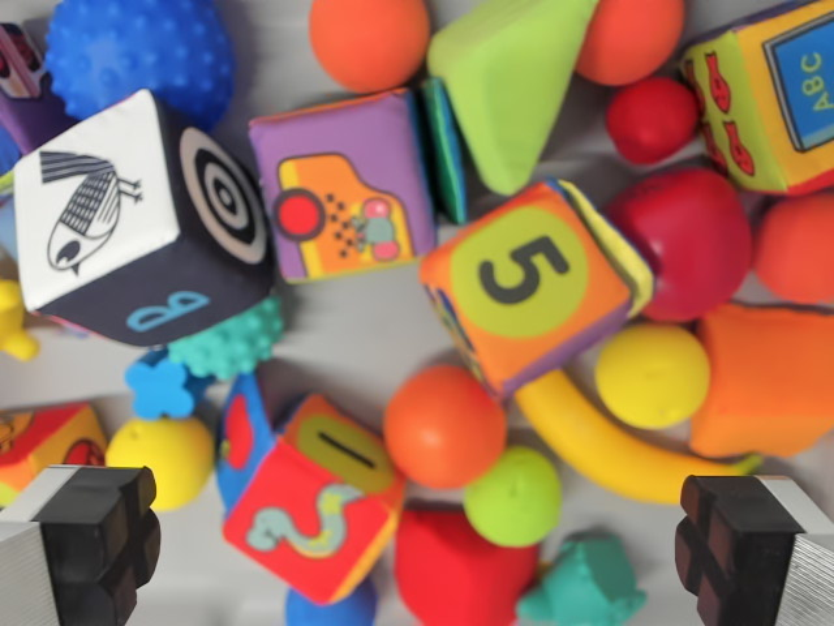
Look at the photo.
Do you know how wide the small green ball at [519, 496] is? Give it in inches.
2.3 in.
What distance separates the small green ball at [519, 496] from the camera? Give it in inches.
15.2 in.
